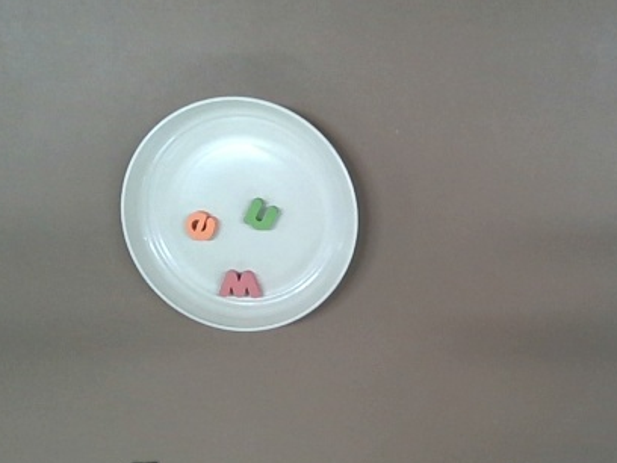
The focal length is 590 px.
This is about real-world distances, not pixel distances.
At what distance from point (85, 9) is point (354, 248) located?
294 mm

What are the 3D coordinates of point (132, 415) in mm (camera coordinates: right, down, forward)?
(-170, 179, 579)

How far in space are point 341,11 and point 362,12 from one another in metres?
0.017

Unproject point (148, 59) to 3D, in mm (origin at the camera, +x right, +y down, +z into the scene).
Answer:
(-130, -141, 511)

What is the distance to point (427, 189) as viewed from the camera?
50.2 cm

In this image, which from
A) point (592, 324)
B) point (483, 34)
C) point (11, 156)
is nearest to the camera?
point (483, 34)

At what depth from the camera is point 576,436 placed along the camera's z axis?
0.526 m

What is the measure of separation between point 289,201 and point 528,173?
0.207 m

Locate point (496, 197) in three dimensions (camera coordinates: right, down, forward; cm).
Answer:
(16.3, -3.0, 49.5)

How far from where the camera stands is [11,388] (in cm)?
58.8

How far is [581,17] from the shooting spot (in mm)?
459

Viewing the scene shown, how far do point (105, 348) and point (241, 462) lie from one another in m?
0.170

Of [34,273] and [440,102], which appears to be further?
[34,273]

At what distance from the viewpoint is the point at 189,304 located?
53.1 cm

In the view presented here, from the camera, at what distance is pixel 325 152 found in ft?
1.591

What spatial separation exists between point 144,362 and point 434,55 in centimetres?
38.2

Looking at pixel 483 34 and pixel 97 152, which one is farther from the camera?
pixel 97 152

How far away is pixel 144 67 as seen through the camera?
51.2 centimetres

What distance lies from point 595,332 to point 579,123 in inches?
7.44

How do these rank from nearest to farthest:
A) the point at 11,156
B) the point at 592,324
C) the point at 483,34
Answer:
the point at 483,34 → the point at 592,324 → the point at 11,156

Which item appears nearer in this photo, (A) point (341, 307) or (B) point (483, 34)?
(B) point (483, 34)

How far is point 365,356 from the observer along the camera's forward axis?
537 mm

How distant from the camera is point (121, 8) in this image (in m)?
0.506
